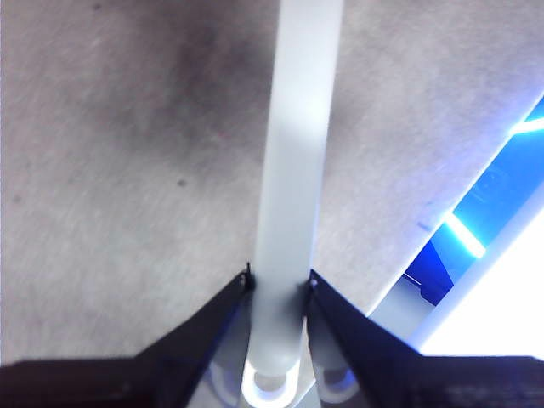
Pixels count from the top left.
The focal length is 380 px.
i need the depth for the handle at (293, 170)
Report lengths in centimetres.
Roughly 11.1 cm
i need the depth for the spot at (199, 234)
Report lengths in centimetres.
Roughly 26.0 cm
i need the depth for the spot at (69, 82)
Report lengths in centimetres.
Roughly 25.4 cm
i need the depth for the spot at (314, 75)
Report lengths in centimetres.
Roughly 10.8 cm
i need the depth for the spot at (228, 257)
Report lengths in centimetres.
Roughly 26.0 cm
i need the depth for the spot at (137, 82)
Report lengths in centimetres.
Roughly 24.7 cm
